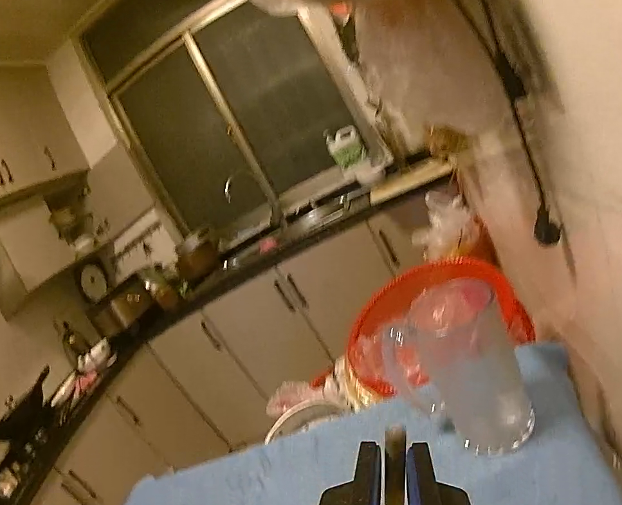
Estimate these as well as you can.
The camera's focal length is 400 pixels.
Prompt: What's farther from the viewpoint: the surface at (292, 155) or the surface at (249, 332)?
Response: I'd go with the surface at (292, 155).

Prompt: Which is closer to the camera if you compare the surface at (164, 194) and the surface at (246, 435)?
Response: The surface at (246, 435) is closest.

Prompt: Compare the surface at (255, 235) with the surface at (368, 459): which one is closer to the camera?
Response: The nearer one is the surface at (368, 459).

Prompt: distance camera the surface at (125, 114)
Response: Looks like 2.00 m.

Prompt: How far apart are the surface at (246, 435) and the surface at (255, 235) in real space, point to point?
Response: Best guess: 0.98 m.

